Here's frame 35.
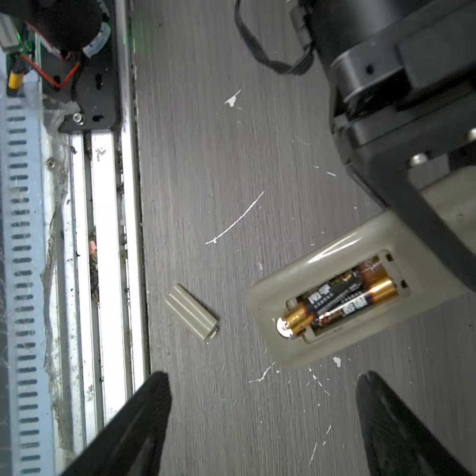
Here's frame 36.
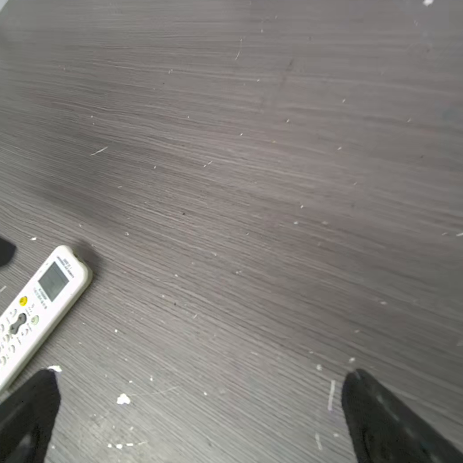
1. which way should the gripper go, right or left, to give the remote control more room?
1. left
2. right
2.
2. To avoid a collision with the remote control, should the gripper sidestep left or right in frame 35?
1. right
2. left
2.
